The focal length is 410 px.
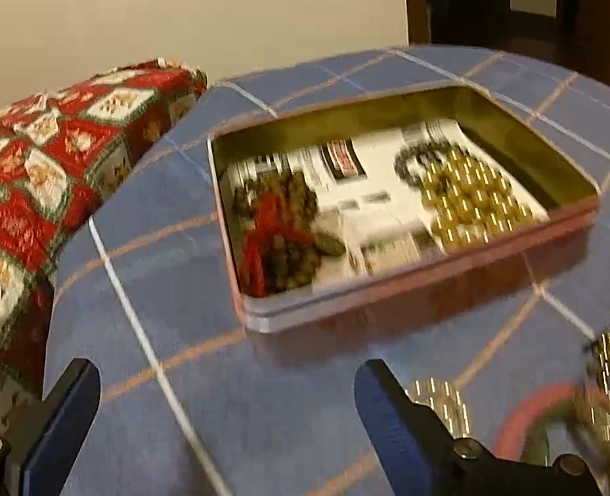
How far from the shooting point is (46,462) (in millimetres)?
64

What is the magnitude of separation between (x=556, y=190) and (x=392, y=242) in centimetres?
11.2

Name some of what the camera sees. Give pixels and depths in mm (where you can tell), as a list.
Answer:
- dark bead bracelet (415, 156)
- red tassel (277, 226): 202 mm

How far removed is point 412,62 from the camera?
15.83 inches

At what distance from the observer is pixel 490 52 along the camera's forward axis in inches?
16.09

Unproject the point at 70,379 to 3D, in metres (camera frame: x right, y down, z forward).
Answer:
(-0.060, 0.035, 0.088)

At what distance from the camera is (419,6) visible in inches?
45.80

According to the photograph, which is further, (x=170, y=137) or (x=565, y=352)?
(x=170, y=137)

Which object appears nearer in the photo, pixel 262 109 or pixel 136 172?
pixel 136 172

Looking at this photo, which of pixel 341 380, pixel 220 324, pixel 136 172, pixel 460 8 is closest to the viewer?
pixel 341 380

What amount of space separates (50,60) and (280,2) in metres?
1.006

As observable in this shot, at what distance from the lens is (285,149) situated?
0.279 metres

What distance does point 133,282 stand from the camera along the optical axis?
21.4cm

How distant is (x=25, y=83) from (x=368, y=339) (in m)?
1.951

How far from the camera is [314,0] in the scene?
118.4 cm

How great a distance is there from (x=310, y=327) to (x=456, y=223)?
0.118 m

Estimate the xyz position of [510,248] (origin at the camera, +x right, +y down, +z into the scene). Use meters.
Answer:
(0.094, 0.000, 0.167)

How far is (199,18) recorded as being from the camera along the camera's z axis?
4.079 ft
